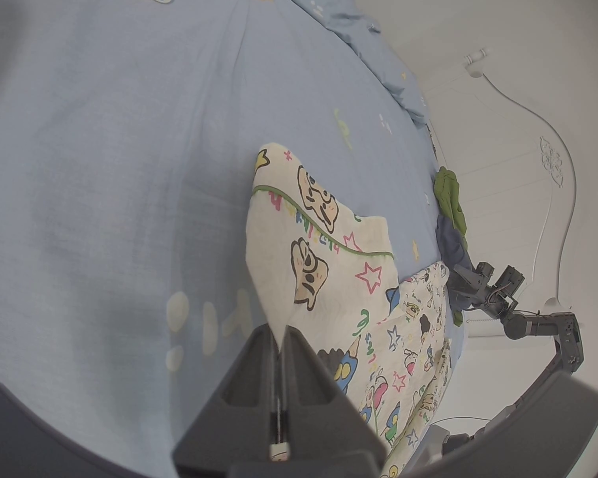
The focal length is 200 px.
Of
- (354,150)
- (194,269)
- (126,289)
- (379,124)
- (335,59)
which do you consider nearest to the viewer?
(126,289)

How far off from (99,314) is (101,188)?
0.167 ft

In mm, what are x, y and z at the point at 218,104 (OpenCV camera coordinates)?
(-49, -84, 106)

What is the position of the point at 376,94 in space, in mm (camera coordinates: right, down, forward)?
(179, -314, 377)

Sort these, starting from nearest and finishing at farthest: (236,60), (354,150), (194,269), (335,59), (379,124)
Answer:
(194,269), (236,60), (354,150), (335,59), (379,124)

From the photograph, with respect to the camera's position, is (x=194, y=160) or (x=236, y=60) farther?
(x=236, y=60)

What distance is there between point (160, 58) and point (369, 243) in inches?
7.97

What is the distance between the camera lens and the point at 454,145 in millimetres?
846

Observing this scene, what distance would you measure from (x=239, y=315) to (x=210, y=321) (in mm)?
16

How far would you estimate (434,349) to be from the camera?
0.350 metres

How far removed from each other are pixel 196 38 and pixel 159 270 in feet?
0.540

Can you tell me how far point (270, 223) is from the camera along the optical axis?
9.9 cm

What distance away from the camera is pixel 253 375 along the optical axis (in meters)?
0.060

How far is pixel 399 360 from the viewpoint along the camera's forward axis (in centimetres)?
21.7

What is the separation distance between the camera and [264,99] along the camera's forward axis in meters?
0.135

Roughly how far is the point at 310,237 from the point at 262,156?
0.056 m

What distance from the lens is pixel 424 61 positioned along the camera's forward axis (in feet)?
3.219

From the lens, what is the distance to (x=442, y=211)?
579mm

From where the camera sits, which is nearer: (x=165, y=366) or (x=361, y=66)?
(x=165, y=366)

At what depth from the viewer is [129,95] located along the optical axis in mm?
68

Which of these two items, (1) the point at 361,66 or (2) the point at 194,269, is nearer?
(2) the point at 194,269

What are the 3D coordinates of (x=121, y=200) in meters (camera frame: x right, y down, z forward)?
(-0.073, -0.015, 0.065)

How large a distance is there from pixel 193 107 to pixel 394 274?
7.65 inches
